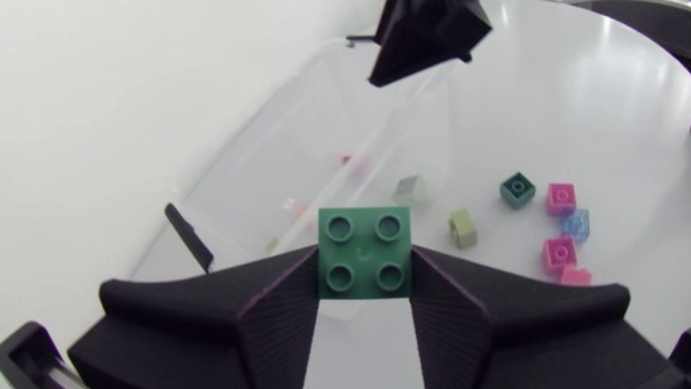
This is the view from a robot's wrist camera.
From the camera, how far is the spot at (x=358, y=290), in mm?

94

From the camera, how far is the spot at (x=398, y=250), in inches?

3.8

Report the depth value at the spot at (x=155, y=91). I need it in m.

0.468

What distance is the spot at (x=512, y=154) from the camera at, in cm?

35.6

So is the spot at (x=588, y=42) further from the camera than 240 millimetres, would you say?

yes

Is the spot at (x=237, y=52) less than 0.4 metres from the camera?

no

